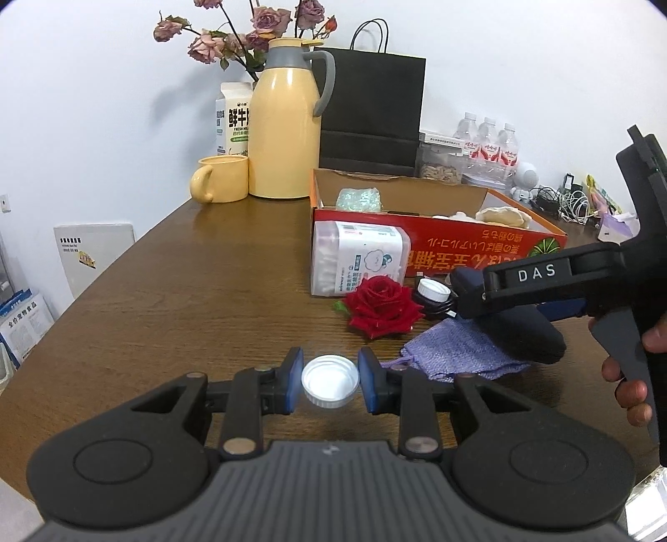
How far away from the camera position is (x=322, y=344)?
0.234 m

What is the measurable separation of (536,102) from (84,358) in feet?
3.581

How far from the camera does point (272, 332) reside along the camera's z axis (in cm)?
24.0

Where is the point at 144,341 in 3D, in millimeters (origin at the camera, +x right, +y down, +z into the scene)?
(-151, 50, 215)

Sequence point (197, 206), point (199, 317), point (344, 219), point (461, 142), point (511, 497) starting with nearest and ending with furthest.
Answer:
point (511, 497) < point (199, 317) < point (344, 219) < point (197, 206) < point (461, 142)

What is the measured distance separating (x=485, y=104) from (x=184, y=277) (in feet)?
2.741

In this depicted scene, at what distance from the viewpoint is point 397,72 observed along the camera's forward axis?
561mm

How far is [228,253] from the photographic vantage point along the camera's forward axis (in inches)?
14.01

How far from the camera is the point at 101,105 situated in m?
0.642

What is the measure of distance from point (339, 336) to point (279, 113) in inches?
16.56

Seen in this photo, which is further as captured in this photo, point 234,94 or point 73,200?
point 73,200

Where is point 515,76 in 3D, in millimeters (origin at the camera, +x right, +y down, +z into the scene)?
(519, -571, 624)

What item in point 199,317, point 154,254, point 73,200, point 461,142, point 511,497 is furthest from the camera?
point 73,200

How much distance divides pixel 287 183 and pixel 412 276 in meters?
0.323

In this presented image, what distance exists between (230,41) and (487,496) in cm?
76.7

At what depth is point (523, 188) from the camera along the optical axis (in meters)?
0.743

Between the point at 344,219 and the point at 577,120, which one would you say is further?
the point at 577,120

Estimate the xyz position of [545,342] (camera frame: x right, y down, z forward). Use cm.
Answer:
(14.3, 4.3, 17.0)

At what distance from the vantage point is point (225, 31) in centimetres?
57.3

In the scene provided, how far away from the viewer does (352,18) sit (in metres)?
0.576

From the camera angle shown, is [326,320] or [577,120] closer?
[326,320]

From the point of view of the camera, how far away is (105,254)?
0.876 metres

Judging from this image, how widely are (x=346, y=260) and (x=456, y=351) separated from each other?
11.5 centimetres
